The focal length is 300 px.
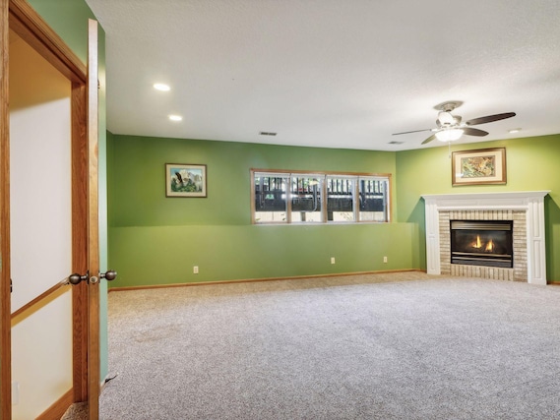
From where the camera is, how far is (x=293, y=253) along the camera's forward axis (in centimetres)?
551

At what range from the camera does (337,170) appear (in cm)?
592

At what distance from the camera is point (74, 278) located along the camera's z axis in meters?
1.29

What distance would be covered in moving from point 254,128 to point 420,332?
3466 mm

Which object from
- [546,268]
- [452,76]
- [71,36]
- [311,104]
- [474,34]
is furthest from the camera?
[546,268]

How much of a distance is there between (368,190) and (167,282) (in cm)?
422

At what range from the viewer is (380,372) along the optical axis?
2223 millimetres

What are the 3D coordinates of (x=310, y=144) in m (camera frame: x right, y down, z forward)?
(0.58, -1.24, 5.59)

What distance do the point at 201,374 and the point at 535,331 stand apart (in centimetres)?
324

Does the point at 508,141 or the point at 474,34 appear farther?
the point at 508,141

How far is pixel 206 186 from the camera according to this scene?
528cm

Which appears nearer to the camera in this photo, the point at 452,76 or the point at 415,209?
the point at 452,76

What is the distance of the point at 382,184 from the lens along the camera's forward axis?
6242 millimetres

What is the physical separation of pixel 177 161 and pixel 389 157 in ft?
13.7

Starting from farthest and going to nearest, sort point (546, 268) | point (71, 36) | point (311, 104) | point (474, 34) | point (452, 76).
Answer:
point (546, 268) > point (311, 104) > point (452, 76) > point (474, 34) > point (71, 36)

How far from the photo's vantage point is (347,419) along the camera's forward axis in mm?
1726

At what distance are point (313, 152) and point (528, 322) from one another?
412 cm

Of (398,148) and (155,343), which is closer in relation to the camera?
(155,343)

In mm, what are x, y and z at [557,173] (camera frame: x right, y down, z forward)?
(4687, -614, 4812)

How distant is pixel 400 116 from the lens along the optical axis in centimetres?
394

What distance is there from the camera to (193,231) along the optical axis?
5088 mm

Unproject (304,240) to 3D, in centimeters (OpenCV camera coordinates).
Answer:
(47, 57, 556)

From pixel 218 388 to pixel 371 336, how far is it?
1531 millimetres
